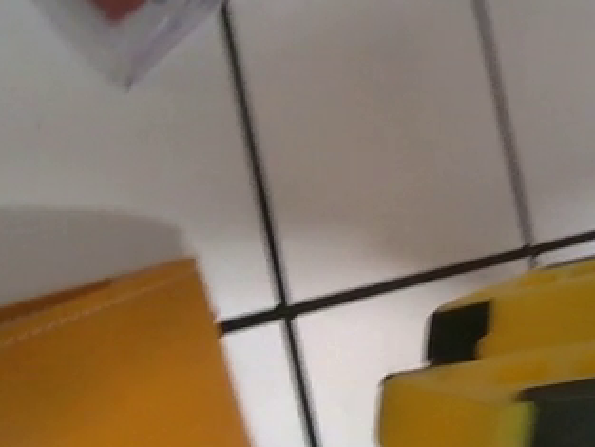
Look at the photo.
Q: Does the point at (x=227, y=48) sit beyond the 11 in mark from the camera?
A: No
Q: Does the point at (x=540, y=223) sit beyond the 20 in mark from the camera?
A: No
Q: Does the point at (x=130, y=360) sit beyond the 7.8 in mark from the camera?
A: No
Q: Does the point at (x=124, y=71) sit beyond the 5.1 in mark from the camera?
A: Yes
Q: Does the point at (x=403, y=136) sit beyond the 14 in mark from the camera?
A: No
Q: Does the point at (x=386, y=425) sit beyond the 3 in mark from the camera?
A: Yes
